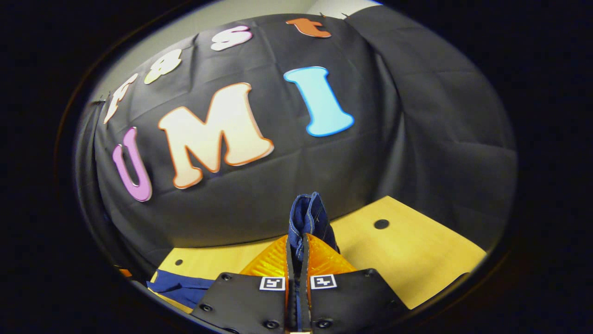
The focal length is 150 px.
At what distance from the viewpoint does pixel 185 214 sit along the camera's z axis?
0.39 m

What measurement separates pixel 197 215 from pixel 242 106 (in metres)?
0.42

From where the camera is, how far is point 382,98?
16.96 inches

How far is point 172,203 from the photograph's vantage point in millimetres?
374

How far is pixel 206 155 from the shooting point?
363 mm

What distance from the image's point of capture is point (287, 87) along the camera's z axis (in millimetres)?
367

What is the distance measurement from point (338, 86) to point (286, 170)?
34.9 centimetres

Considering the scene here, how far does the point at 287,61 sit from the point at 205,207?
1.935ft

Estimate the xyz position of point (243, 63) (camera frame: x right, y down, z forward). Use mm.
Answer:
(-174, -394, 333)

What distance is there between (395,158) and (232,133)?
58.9cm

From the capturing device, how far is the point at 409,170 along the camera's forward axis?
51.1 centimetres

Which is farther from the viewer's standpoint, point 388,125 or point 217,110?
point 388,125

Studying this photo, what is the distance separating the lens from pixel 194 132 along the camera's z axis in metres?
0.34

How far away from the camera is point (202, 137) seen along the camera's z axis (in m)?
0.35

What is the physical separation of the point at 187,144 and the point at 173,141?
0.06 meters

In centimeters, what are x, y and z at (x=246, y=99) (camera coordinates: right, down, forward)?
(-14.3, -22.5, 35.5)

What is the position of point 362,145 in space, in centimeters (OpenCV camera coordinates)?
(21.4, -9.1, 44.2)

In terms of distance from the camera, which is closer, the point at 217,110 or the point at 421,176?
the point at 217,110

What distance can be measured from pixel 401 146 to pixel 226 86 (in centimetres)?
67.9

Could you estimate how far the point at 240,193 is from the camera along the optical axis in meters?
0.40
